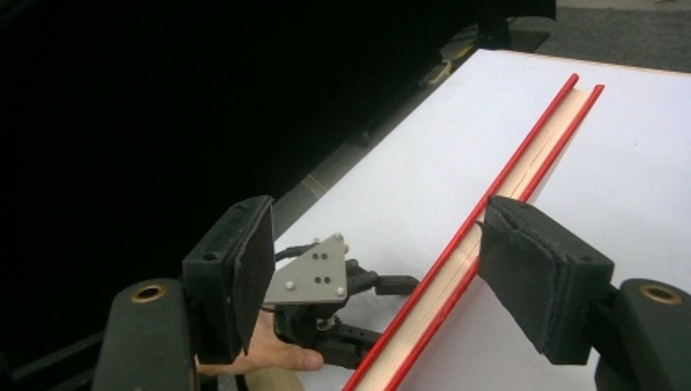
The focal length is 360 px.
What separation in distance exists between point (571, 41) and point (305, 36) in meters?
1.093

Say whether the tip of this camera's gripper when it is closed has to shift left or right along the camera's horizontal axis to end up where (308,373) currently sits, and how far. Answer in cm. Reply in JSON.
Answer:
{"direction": "left", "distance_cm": 4.6}

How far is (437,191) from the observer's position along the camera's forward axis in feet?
1.408

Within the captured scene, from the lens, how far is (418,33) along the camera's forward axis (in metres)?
1.463

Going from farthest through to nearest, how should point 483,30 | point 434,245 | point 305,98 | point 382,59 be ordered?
1. point 483,30
2. point 382,59
3. point 305,98
4. point 434,245

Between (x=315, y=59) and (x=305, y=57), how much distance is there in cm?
4.0

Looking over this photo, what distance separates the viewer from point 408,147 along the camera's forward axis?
0.502 meters

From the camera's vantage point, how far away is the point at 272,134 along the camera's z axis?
1.167 metres

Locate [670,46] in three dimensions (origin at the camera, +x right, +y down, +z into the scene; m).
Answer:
(1.096, -0.503, 1.189)

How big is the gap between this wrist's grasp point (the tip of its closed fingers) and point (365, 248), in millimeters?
321

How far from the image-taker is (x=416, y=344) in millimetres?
196

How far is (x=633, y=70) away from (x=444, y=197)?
25.7cm

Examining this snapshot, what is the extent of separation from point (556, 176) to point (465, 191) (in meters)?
0.093

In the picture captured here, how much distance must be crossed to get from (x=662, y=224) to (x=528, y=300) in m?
0.312

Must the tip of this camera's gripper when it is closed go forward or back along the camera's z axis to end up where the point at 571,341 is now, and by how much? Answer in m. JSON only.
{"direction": "back", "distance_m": 0.043}

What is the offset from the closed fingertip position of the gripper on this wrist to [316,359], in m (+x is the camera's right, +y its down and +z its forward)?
(-0.031, 0.121, 0.164)

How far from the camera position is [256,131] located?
112.0cm

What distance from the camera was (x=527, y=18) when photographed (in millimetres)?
1641

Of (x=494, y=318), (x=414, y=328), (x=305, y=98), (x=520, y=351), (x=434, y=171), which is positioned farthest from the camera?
(x=305, y=98)

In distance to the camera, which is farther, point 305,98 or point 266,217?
point 305,98

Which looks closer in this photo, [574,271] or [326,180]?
[574,271]

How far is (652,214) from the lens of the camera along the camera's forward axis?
0.986ft

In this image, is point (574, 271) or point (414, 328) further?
point (414, 328)

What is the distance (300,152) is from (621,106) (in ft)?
3.284

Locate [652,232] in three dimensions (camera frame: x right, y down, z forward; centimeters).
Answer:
(25.6, 3.0, 29.3)

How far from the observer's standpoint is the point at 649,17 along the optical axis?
131.3 centimetres

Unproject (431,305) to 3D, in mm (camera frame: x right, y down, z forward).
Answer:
(49, 63, 203)
